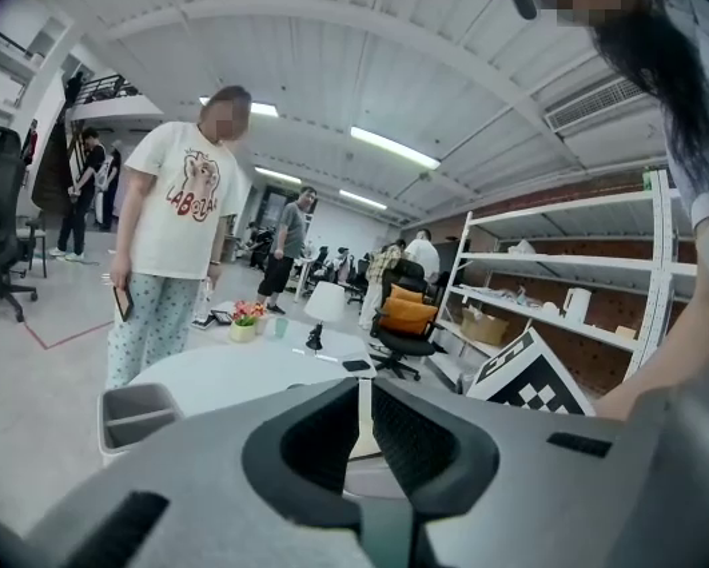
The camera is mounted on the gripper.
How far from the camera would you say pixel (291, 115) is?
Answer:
That's 261.5 cm.
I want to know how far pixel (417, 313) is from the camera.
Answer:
176.7 cm from the camera.
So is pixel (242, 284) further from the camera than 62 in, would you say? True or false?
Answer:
true
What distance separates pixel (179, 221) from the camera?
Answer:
Estimated at 61.1 cm.
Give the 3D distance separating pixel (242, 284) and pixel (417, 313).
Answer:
I'd say 309.9 cm.
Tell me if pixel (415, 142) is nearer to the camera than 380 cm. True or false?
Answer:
true
